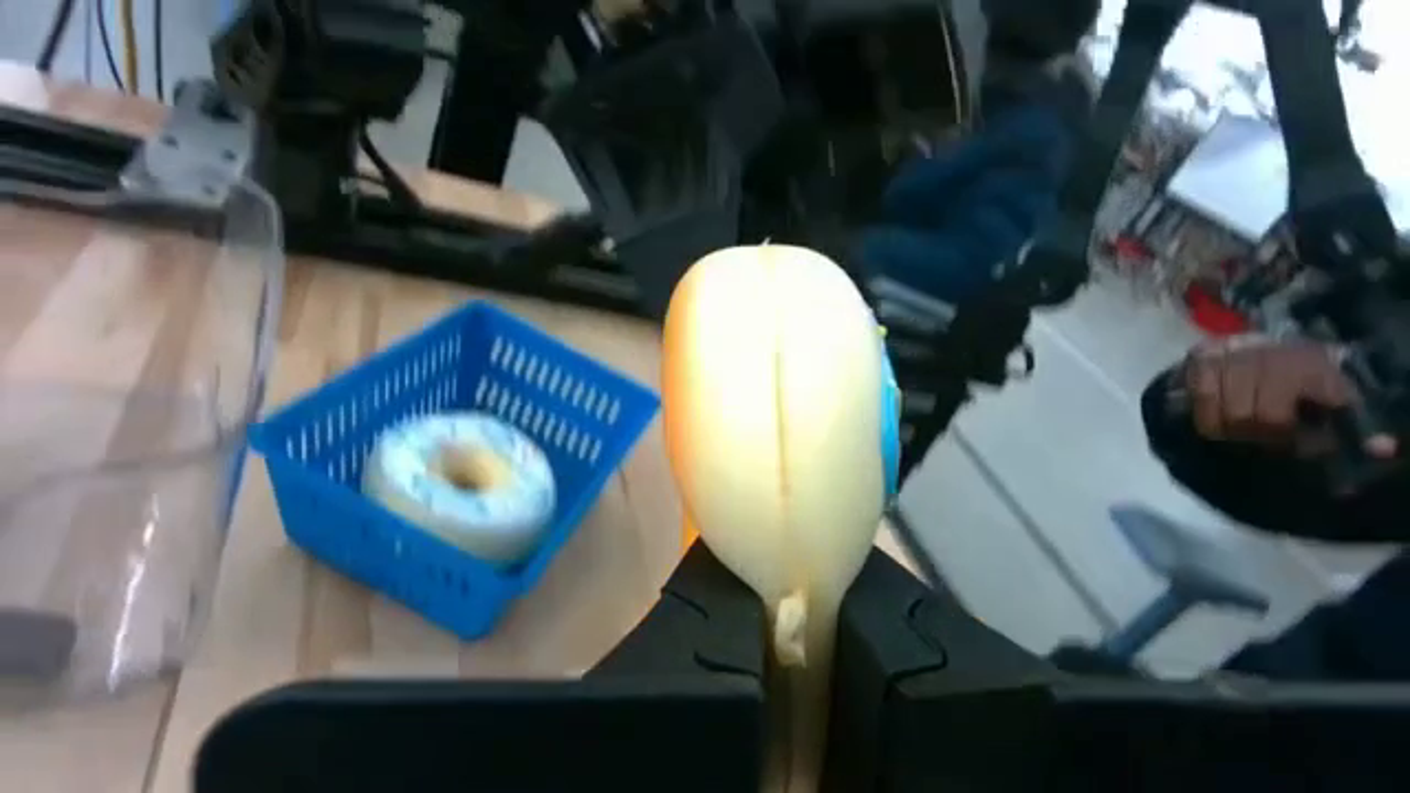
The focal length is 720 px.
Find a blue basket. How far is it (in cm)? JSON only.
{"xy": [481, 362], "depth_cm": 37.5}
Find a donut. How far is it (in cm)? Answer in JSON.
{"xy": [457, 472], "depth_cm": 31.4}
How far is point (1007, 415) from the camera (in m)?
2.885
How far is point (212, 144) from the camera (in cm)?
45.1
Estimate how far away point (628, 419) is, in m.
0.360
